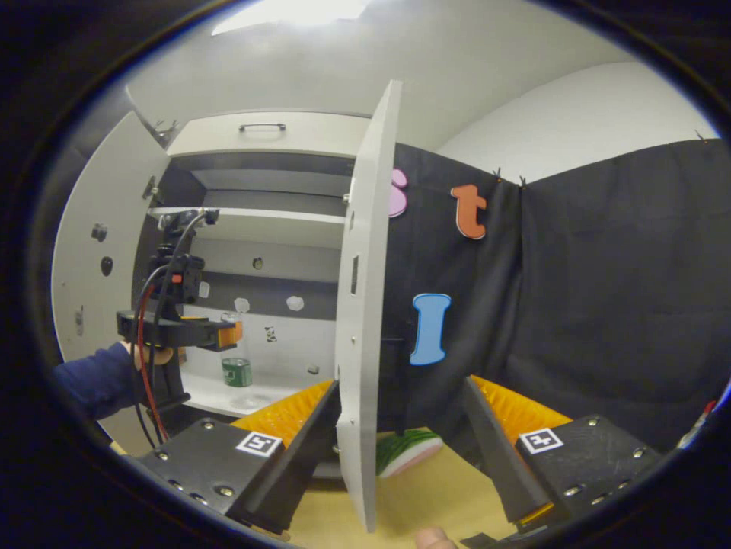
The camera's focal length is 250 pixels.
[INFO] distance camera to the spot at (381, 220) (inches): 7.8
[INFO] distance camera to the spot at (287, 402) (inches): 4.5
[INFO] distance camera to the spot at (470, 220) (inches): 35.7
